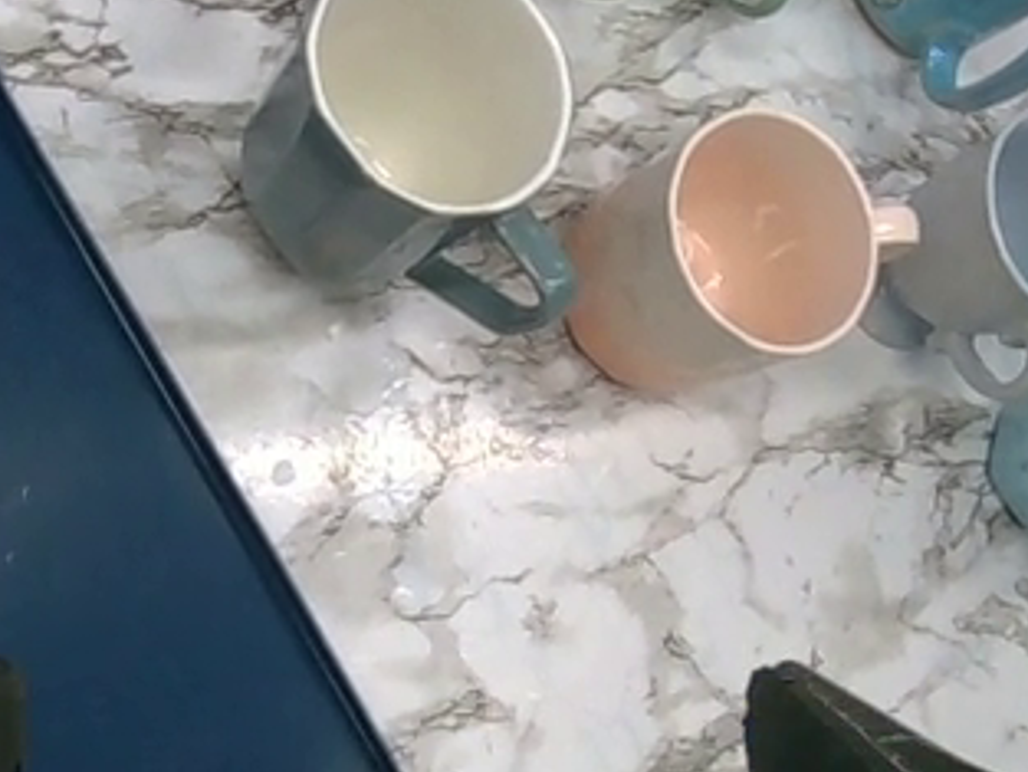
Q1. In image pixels, stepping by dx = x of the pink mug near (730, 254) minus x of the blue-grey mug near (408, 129) moves you which way, left or right? Answer in JSON.
A1. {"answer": "right"}

Q2. Horizontally in the camera view, the space between the pink mug near (730, 254) and the blue-grey mug near (408, 129) lies on which side of the blue-grey mug near (408, 129), right or left? Answer in JSON.
A2. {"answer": "right"}

Q3. Trimming the image upward from its lower edge, which of the pink mug near (730, 254) or the blue-grey mug near (408, 129) is the last to be trimmed off? Answer in JSON.
A3. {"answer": "the blue-grey mug"}

